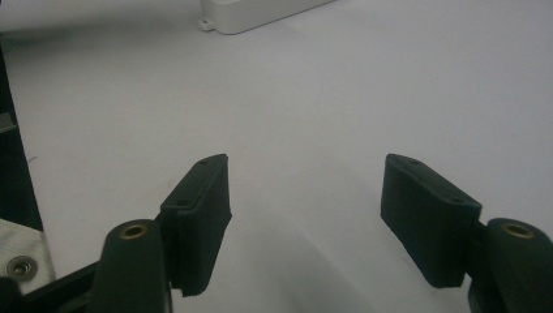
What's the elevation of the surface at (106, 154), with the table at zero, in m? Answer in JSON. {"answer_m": 0.000}
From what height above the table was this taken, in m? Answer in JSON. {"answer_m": 0.135}
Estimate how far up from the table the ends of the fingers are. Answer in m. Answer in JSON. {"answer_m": 0.046}
